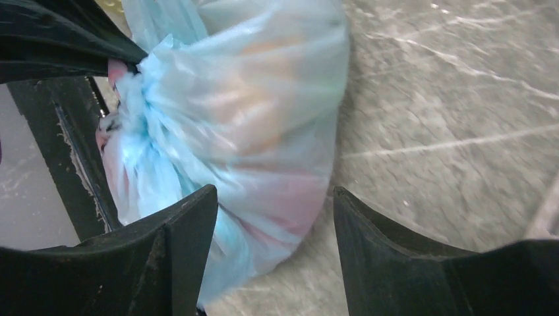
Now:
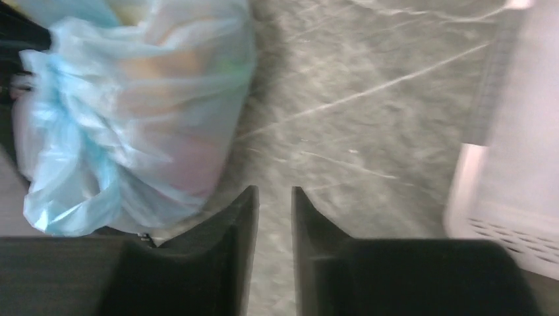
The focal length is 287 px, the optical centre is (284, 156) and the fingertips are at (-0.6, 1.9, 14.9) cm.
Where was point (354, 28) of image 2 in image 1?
[431, 80]
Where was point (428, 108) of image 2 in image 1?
[494, 176]
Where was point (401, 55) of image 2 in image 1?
[476, 117]
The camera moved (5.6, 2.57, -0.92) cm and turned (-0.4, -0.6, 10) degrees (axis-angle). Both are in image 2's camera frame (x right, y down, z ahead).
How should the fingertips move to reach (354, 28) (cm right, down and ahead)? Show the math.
In image 1: (431, 80)
Lens distortion: small
Corrected for the turn = (431, 80) rotated by (0.4, 0.6, -10) degrees = (419, 53)
Shift in x = 419 - 354 = 65 px
Pixels from centre = 419 - 284 = 135 px
Depth = (focal length * move right - pixels from centre * move ahead) / shift = (287 * 5.6 - 135 * (-0.92)) / 65 = (1607.2 - (-124.2)) / 65 = 1731.4 / 65 = 26.6 cm
Right of the camera: about 6.6 cm
Down from the camera: about -12.0 cm
Offset = (right, down, depth) - fingertips = (6.6, -12.0, 26.6) - (-0.6, 1.9, 14.9) = (7.2, -13.9, 11.7) cm
If I closed now, would that point be between the fingertips? no
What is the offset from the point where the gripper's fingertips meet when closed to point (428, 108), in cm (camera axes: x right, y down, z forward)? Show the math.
In image 1: (494, 176)
Lens distortion: small
Corrected for the turn = (494, 176) rotated by (0.4, 0.6, -10) degrees = (499, 137)
Shift in x = 499 - 428 = 71 px
Pixels from centre = 499 - 284 = 215 px
Depth = (focal length * move right - pixels from centre * move ahead) / shift = (287 * 5.6 - 215 * (-0.92)) / 71 = (1607.2 - (-197.8)) / 71 = 1805 / 71 = 25.4 cm
Right of the camera = (x - centre x) * depth / focal length = (428 - 284) * 25.4 / 287 = 12.7 cm
Down from the camera = (y - centre y) * depth / focal length = (108 - 156) * 25.4 / 287 = -4.2 cm
Offset = (right, down, depth) - fingertips = (12.7, -4.2, 25.4) - (-0.6, 1.9, 14.9) = (13.3, -6.1, 10.5) cm
If I closed now, would that point be between the fingertips? no
